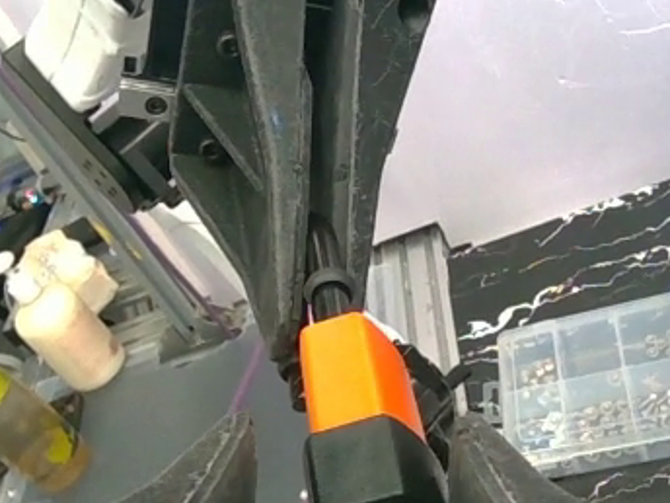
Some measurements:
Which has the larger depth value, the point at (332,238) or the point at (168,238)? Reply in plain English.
Of the point at (332,238) and the point at (168,238), the one farther from the camera is the point at (168,238).

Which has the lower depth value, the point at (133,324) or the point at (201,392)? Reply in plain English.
Comparing the point at (133,324) and the point at (201,392), the smaller distance from the camera belongs to the point at (201,392).

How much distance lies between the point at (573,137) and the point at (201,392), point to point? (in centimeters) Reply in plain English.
The segment joining the point at (573,137) and the point at (201,392) has a length of 47.6 centimeters.

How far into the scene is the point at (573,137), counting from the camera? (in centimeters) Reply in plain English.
The point at (573,137) sits 86.7 centimeters from the camera.

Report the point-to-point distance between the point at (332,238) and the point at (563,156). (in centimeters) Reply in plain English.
The point at (332,238) and the point at (563,156) are 74.4 centimeters apart.

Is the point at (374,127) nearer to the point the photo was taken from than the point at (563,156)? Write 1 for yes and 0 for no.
1

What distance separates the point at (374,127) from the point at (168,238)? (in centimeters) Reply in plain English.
The vector from the point at (374,127) to the point at (168,238) has a length of 74.0 centimeters.

